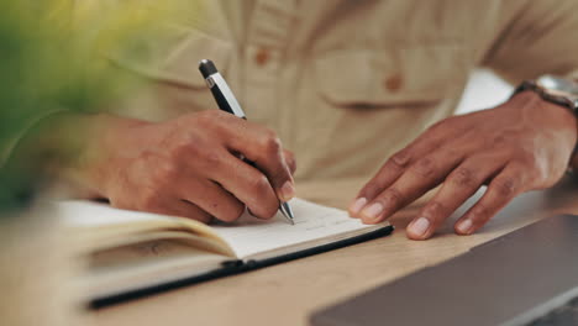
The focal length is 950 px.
* **width of the black and silver pen at (232, 109):** 10 mm
* **the black and silver pen at (232, 109) range from camera:** 649 mm
